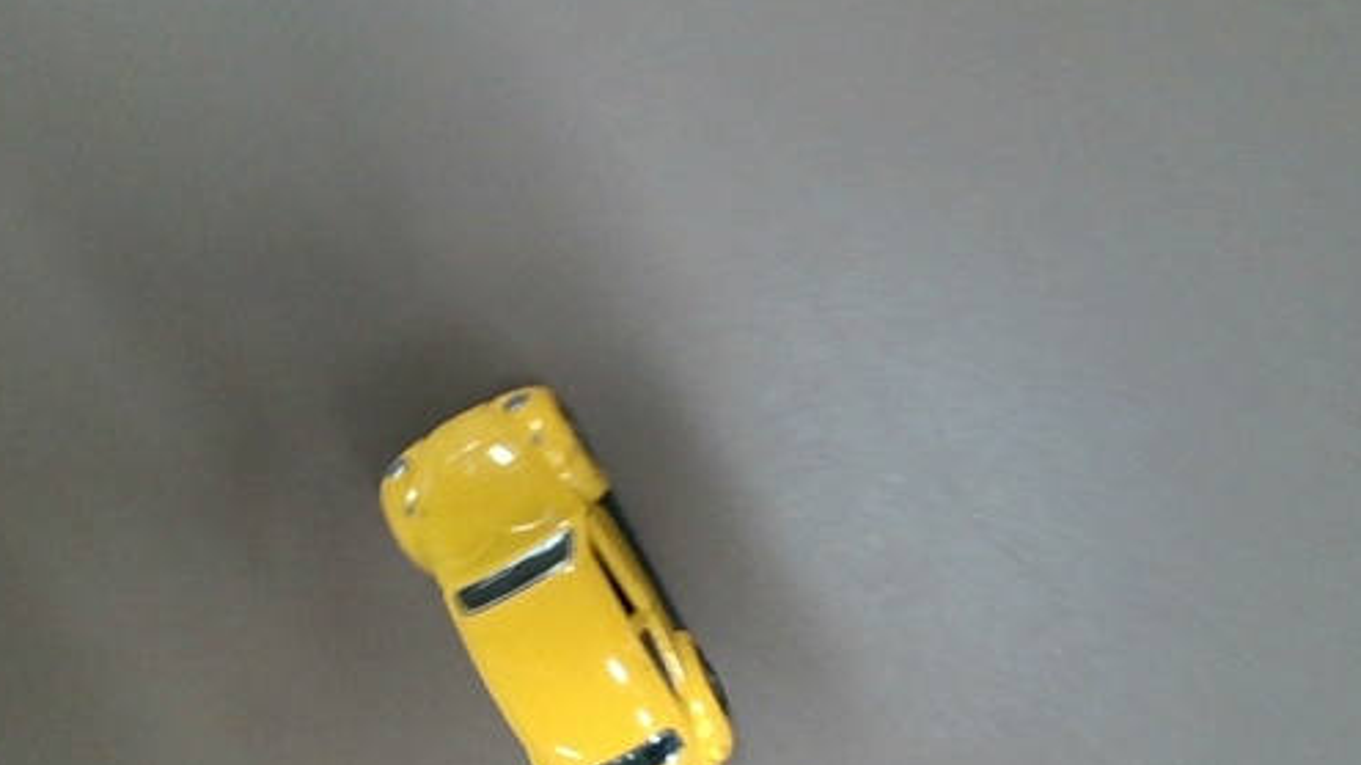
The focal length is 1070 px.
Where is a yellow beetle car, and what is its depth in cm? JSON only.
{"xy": [501, 507], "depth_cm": 22.1}
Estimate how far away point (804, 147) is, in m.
0.24
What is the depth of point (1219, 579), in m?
0.26
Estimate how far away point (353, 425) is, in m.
0.25
